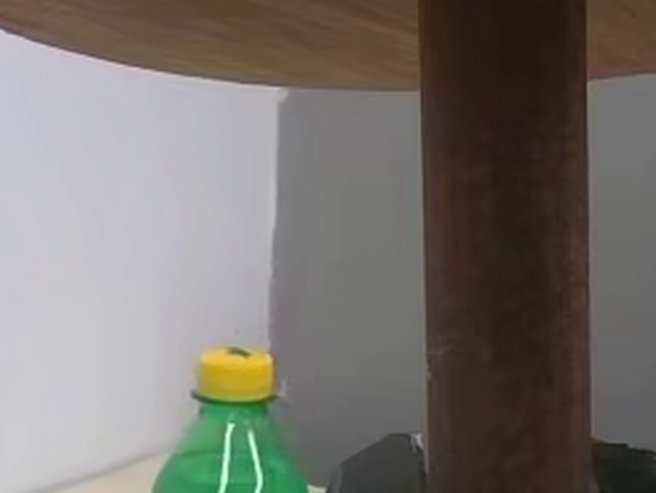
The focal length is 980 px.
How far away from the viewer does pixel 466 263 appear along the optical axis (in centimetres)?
7.2

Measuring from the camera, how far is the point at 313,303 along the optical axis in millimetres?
811

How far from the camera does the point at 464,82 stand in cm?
7.6

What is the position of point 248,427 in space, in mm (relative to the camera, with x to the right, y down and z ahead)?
(-30, 70, 374)

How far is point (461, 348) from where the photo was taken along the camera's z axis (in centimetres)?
7.0

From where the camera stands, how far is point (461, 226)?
0.07 m

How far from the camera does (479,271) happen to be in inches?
2.81

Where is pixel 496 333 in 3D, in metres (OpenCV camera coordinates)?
(0.012, 0.006, 0.069)

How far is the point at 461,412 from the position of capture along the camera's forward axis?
2.72 inches

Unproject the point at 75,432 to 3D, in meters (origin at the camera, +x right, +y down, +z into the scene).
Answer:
(-0.174, 0.129, 0.678)

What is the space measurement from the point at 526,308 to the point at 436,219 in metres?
0.01

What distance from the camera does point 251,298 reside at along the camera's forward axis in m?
0.81

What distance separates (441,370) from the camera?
71mm
